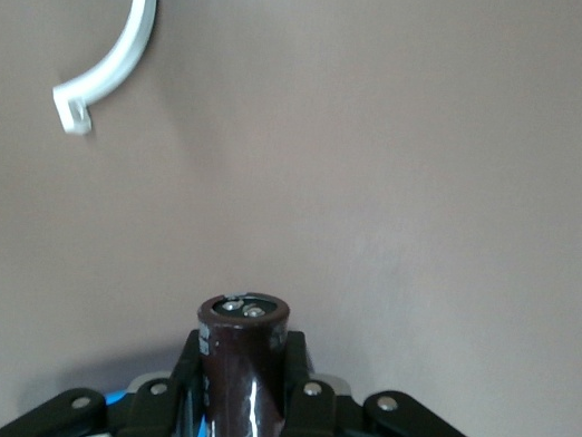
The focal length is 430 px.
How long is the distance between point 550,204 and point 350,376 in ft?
0.674

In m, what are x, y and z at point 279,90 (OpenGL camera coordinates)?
(-0.008, 0.089, -0.299)

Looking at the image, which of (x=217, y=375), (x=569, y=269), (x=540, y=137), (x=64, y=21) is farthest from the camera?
(x=569, y=269)

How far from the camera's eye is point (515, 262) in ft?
1.110

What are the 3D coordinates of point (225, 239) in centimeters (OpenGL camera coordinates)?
(-5.0, -1.6, -33.1)

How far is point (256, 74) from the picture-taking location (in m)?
0.296

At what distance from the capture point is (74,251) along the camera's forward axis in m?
0.333

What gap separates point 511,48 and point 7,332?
446 mm

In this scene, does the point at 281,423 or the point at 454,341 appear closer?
the point at 281,423

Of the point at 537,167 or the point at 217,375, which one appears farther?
the point at 537,167

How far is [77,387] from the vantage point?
0.370 metres

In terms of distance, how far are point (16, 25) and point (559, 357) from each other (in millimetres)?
484

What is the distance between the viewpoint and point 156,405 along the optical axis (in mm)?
110

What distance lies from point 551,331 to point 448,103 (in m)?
0.205

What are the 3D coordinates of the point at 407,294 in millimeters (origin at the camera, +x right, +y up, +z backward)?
(91, -60, -346)

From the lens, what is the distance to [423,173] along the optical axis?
0.318m

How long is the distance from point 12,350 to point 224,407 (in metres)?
0.319

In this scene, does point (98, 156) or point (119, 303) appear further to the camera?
point (119, 303)

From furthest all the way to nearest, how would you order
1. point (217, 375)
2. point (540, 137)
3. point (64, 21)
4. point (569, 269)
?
point (569, 269) > point (540, 137) > point (64, 21) > point (217, 375)

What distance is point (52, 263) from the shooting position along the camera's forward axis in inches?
13.22

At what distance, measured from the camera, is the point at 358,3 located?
0.284 m

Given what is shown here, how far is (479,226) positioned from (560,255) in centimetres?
6.8

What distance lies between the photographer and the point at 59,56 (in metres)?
0.291
